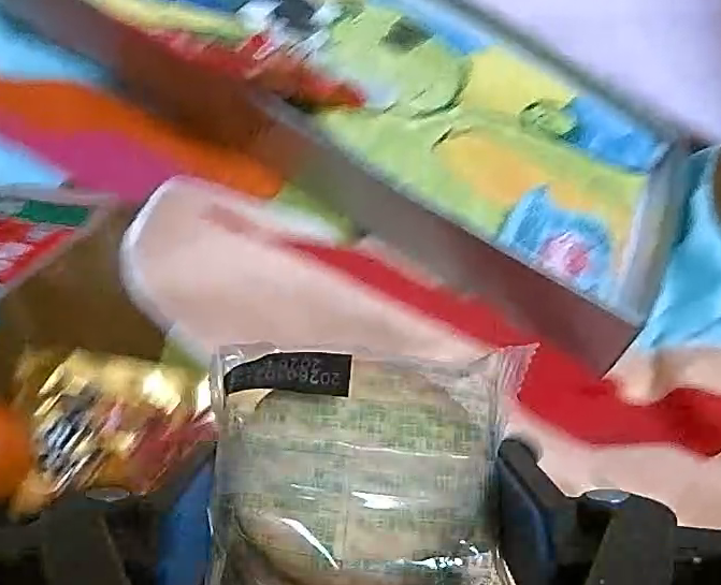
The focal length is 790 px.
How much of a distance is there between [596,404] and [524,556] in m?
0.204

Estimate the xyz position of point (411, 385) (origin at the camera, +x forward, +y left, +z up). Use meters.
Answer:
(0.142, -0.009, -0.017)

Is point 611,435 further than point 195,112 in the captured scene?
No

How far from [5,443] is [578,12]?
1.494 ft

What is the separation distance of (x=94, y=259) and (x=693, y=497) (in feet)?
0.718

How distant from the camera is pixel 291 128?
31.6 centimetres

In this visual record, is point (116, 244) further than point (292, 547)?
Yes

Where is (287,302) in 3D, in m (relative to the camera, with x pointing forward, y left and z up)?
(0.268, 0.024, -0.003)

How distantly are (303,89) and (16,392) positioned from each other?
195 millimetres

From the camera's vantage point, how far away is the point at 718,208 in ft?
1.331

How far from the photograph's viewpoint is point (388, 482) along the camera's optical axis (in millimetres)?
130

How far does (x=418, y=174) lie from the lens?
38.1 centimetres

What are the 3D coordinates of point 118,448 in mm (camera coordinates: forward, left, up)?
(245, 77, -50)

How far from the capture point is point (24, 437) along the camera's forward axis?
0.226 m

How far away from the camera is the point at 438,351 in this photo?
26.9 centimetres

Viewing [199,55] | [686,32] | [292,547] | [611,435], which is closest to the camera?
[292,547]

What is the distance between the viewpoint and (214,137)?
0.336m

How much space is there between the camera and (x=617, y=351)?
0.309 m

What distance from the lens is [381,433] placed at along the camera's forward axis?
0.444 ft

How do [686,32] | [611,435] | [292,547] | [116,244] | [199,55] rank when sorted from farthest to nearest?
1. [686,32]
2. [199,55]
3. [611,435]
4. [116,244]
5. [292,547]

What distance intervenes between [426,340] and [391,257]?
0.218 ft

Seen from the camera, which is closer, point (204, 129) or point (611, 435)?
point (611, 435)

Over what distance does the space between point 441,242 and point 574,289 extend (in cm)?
5.5
